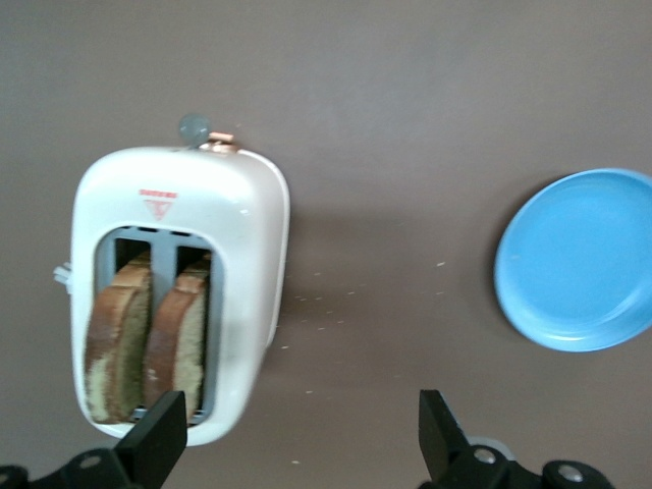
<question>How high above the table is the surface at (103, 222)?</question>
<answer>About 0.16 m</answer>
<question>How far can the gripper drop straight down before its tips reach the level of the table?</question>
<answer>About 0.27 m</answer>
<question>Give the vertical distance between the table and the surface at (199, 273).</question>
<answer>About 0.16 m</answer>
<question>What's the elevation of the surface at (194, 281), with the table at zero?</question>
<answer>About 0.16 m</answer>
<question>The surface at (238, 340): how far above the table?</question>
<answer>About 0.16 m</answer>
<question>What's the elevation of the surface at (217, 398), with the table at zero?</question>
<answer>About 0.16 m</answer>
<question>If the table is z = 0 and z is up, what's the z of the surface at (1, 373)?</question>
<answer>About 0.00 m</answer>
